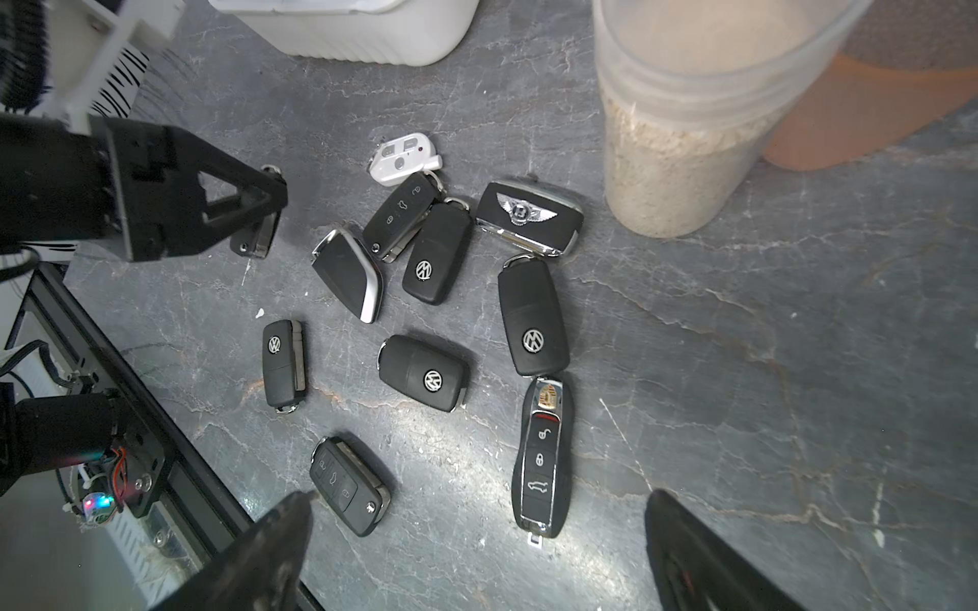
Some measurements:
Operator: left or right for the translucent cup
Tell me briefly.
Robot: The translucent cup is positioned to the gripper's right.
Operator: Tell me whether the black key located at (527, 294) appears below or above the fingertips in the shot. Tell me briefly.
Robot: In the shot, the black key located at (527, 294) is above the fingertips.
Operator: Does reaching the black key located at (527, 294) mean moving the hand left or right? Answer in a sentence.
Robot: Aligning the TCP with the black key located at (527, 294) requires a shift to the right.
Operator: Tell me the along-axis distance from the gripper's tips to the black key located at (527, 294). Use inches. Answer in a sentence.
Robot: The gripper's remaining advance to be level with the black key located at (527, 294) is 4.8 in.
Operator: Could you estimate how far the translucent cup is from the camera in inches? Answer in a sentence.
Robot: From the lens, the translucent cup is about 3.3 in away.
